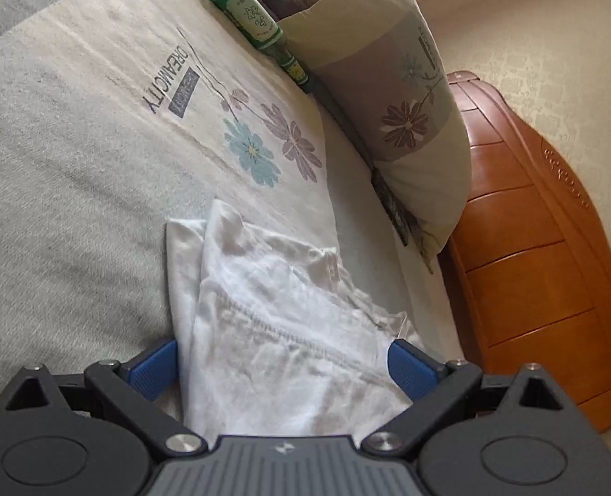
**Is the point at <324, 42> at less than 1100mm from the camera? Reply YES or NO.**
YES.

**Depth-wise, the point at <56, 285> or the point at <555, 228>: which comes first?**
The point at <56, 285>.

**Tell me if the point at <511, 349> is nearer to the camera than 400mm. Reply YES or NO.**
NO.

